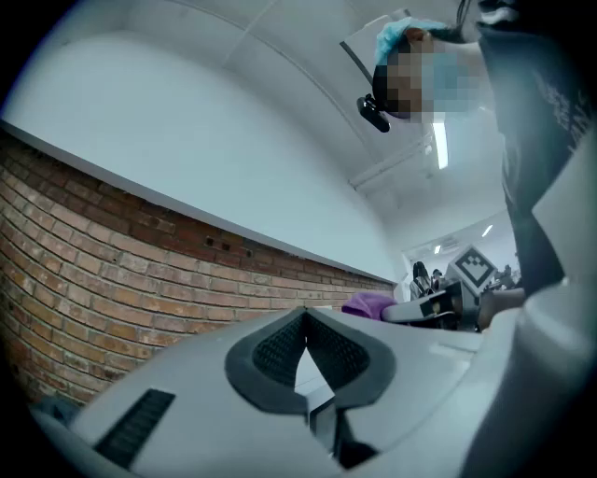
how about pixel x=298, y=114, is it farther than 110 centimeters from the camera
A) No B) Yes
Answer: B
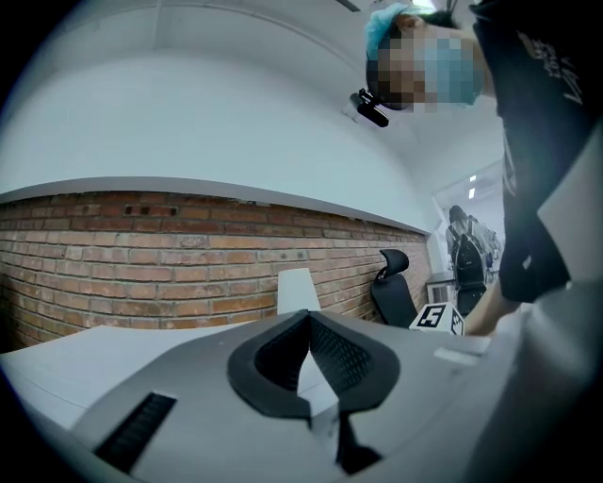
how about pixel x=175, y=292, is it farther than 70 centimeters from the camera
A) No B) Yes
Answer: A
